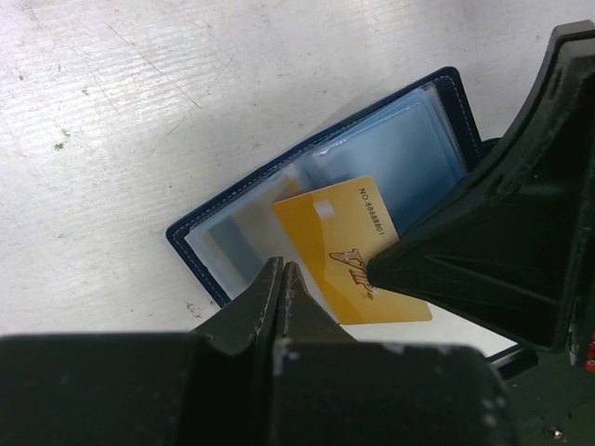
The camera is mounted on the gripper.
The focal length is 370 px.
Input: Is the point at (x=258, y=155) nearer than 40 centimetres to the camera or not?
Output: Yes.
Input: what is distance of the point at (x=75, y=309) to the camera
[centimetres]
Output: 17.5
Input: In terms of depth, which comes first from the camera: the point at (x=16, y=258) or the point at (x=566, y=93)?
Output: point at (x=566, y=93)
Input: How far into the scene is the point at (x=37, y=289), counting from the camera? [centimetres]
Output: 16.8
